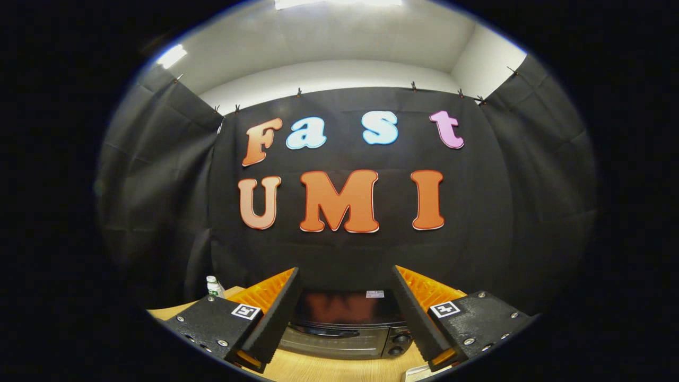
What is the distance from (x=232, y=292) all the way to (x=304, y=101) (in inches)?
51.55

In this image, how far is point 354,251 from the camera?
0.695 meters

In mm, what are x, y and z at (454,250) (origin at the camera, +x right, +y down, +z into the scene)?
(495, 270, 640)

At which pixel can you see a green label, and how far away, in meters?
(214,287), 0.356 meters

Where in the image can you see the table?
(329, 368)

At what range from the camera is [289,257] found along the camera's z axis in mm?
721

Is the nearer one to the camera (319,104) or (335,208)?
(335,208)

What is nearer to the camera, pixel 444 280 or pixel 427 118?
pixel 444 280

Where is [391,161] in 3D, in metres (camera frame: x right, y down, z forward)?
(0.213, -0.195, 0.761)

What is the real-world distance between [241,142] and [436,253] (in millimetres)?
1272

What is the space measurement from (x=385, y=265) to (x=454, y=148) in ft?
2.475

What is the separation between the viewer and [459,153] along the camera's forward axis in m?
0.742

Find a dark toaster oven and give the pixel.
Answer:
[345,329]

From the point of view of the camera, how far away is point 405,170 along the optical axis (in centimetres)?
74.3

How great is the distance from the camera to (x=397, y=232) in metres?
0.690

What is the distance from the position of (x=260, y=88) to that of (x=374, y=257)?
221.1 cm

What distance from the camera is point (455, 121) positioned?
2.608 ft

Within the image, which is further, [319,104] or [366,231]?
[319,104]

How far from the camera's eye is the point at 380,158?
0.768m

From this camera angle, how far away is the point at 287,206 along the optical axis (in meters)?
0.771
